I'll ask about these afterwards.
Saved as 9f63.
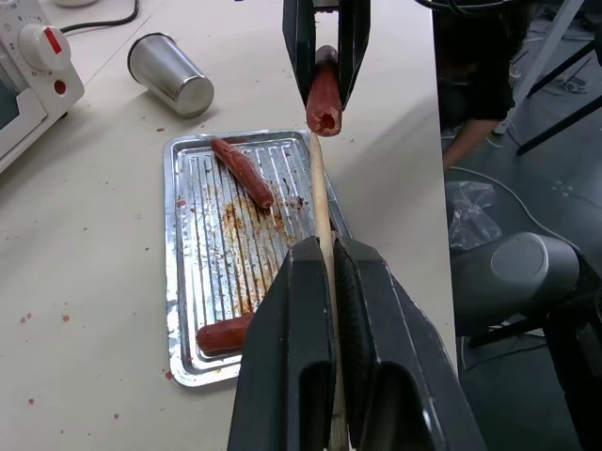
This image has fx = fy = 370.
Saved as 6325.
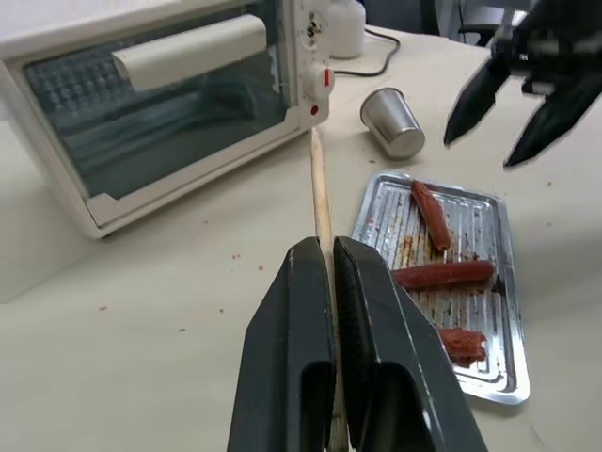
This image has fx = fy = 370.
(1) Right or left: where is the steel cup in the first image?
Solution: left
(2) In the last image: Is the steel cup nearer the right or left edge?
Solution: right
